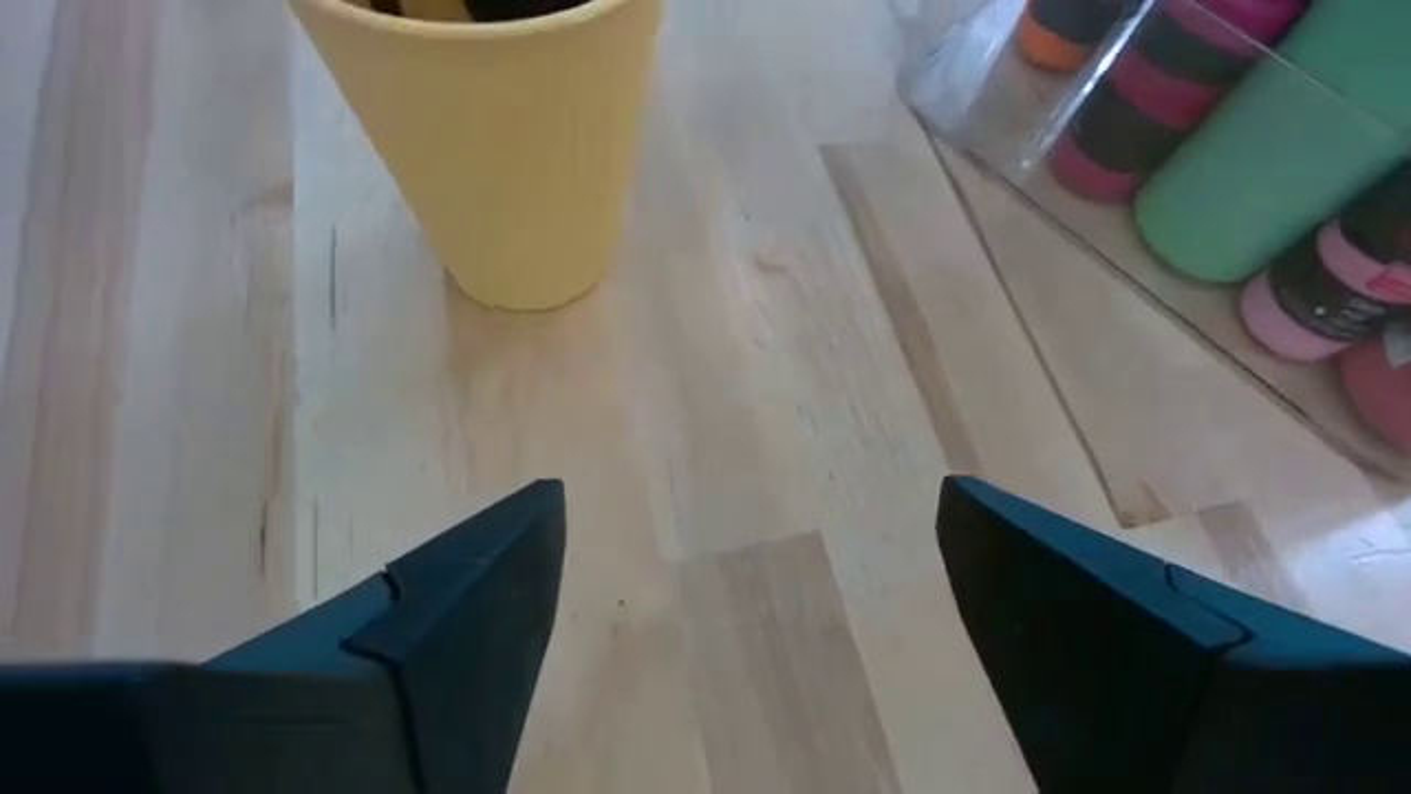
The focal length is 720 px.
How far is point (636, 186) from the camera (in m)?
0.245
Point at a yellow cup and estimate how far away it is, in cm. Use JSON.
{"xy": [497, 102], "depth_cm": 13.5}
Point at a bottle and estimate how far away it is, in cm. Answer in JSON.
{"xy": [1306, 133], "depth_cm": 19.4}
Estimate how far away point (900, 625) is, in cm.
18.8
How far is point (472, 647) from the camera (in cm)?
7.1
